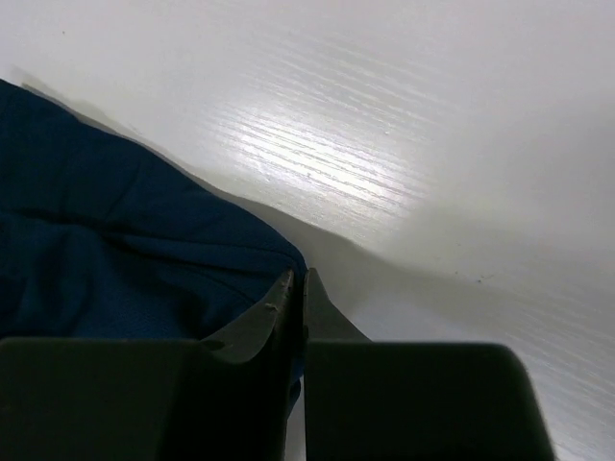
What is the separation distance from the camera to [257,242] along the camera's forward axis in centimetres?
17.5

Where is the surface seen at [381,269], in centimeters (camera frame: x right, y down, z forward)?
(3.0, 1.9, 17.2)

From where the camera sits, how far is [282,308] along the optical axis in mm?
101

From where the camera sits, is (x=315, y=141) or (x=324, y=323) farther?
(x=315, y=141)

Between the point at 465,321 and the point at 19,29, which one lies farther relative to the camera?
the point at 19,29

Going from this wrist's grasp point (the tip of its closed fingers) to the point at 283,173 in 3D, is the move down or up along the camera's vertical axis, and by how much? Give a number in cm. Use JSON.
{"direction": "up", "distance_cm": 4.5}

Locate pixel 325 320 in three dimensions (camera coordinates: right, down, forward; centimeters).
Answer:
(0.2, 2.2, 9.1)

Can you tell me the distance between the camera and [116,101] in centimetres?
21.4

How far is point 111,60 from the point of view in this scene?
212mm

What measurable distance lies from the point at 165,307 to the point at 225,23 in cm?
14.3

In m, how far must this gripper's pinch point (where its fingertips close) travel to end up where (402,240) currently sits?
0.049

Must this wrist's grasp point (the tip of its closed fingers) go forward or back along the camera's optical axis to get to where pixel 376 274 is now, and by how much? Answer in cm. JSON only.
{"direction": "forward", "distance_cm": 2.4}

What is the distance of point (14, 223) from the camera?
8.20 inches

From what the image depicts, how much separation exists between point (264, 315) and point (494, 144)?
115mm

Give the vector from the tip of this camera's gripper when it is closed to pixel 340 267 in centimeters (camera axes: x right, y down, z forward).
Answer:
(1.7, 0.0, 2.9)

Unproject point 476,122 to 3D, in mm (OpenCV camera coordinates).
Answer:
(65, -43, 152)

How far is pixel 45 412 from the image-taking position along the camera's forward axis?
0.100 feet

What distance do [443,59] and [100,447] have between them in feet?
0.545

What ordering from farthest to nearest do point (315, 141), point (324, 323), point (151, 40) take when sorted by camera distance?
point (151, 40)
point (315, 141)
point (324, 323)

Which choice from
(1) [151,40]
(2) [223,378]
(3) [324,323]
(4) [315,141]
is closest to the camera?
(2) [223,378]

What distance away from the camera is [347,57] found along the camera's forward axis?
0.166 m

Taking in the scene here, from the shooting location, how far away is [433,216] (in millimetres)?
161

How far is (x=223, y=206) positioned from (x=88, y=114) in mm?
114

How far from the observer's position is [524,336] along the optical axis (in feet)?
0.506

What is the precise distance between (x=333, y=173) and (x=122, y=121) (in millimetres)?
130

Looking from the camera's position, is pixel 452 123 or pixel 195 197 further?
pixel 195 197
